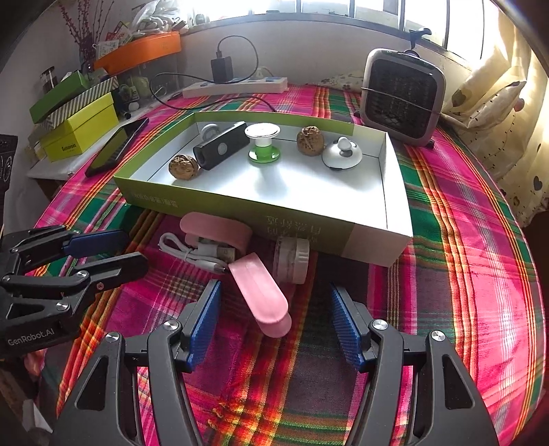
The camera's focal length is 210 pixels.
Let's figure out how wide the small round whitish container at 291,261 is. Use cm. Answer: ~1.9 cm
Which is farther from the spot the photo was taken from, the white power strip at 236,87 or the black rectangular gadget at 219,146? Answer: the white power strip
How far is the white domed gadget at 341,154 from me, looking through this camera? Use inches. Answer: ~7.2 in
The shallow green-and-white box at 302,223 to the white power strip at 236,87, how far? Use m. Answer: ~0.423 m
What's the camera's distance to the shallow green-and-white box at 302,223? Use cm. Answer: ~12.0 cm
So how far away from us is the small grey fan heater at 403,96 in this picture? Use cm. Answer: ~19.6 cm
